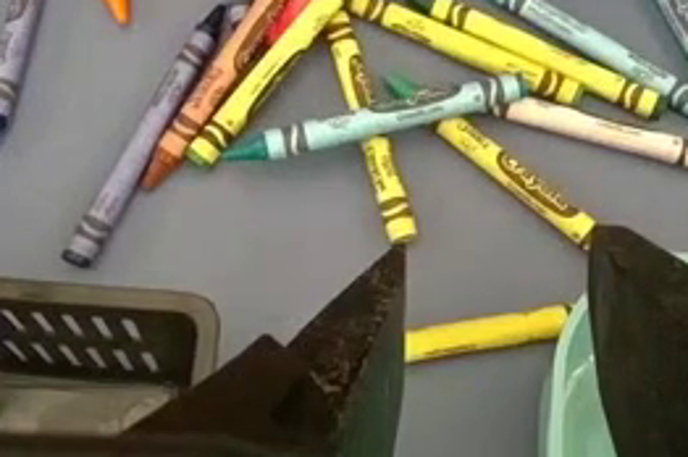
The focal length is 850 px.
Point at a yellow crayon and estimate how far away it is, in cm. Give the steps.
Pixel: (400, 19)
Edges: (353, 0), (578, 97)
Size in the image = √((578 - 353)² + (97 - 0)²) = 245 px
True size ≈ 7.7 cm
Distance = focal length × true size / size in the image = 850 × 7.7 / 245 = 26.7 cm
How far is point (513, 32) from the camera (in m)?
0.273
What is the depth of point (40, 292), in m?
0.186
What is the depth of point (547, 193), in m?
0.252
